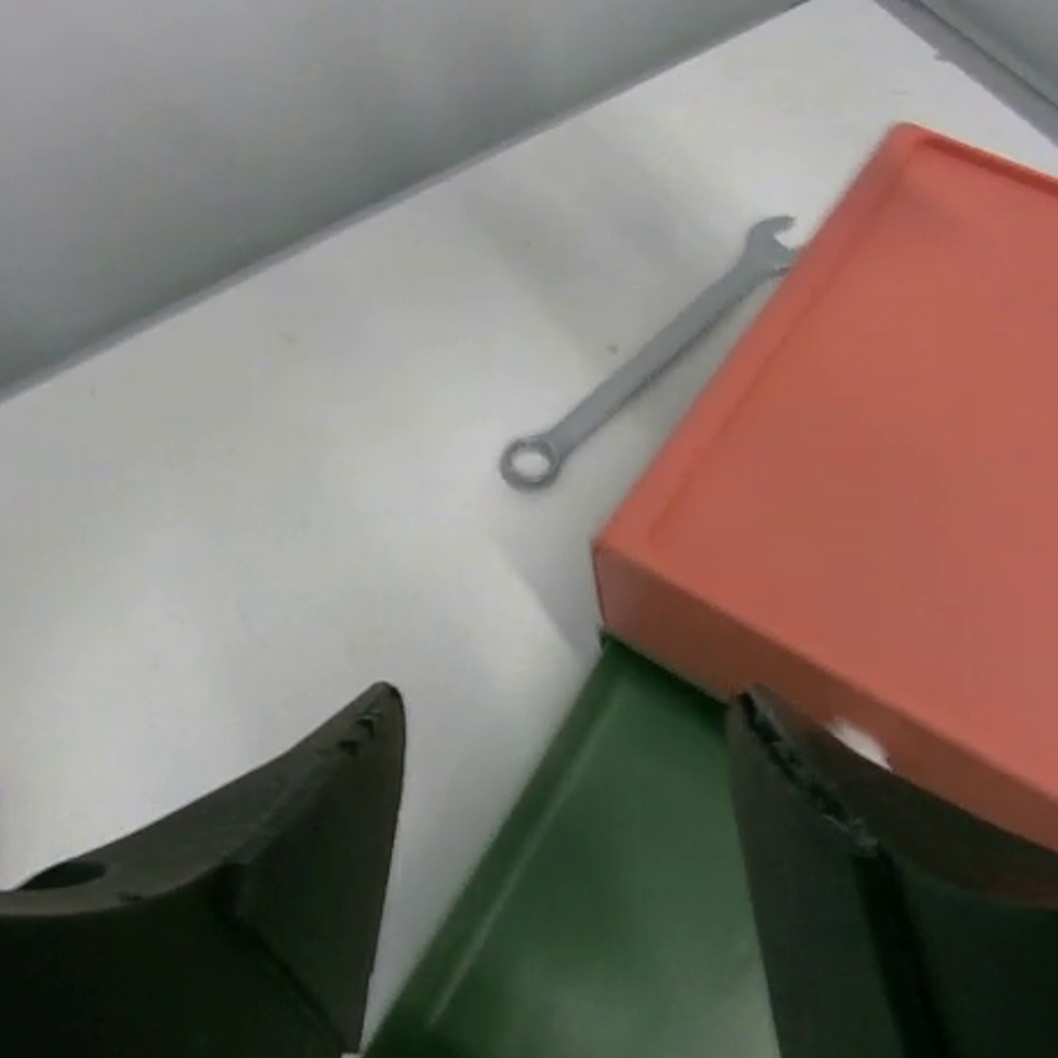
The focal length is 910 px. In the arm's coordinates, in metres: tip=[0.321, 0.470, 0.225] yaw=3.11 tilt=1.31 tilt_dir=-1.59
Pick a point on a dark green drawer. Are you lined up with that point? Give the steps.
Dark green drawer: at (591, 973)
Going straight down, the gripper lands at: (600, 882)
Offset right in the picture: about -0.004 m
Offset up in the picture: about -0.033 m
Picture right, in the arm's axes = (cos(yaw), sin(yaw)) = (cos(3.11), sin(3.11)) = (-1.000, 0.032)
Picture up, in the arm's axes = (-sin(yaw), cos(yaw)) = (-0.032, -1.000)
Move = offset right * picture right + offset up * picture up = -0.004 * (-1.000, 0.032) + (-0.033) * (-0.032, -1.000) = (0.005, 0.033) m
New position = tip + move = (0.321, 0.470) + (0.005, 0.033) = (0.326, 0.503) m
Length of the move = sqrt(0.005^2 + 0.033^2) = 0.033 m
Lined up (within 0.02 m)? 0.033 >= 0.02, so no
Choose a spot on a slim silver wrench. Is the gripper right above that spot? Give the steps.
Slim silver wrench: at (533, 459)
Going straight down, the gripper lands at: (600, 882)
Offset right in the picture: about -0.028 m
Offset up in the picture: about 0.193 m
Picture right, in the arm's axes = (cos(yaw), sin(yaw)) = (cos(3.11), sin(3.11)) = (-1.000, 0.032)
Picture up, in the arm's axes = (-sin(yaw), cos(yaw)) = (-0.032, -1.000)
Move = offset right * picture right + offset up * picture up = -0.028 * (-1.000, 0.032) + 0.193 * (-0.032, -1.000) = (0.022, -0.194) m
New position = tip + move = (0.321, 0.470) + (0.022, -0.194) = (0.343, 0.276) m
Length of the move = sqrt(0.022^2 + (-0.194)^2) = 0.195 m
Lined up (within 0.02 m)? 0.195 >= 0.02, so no
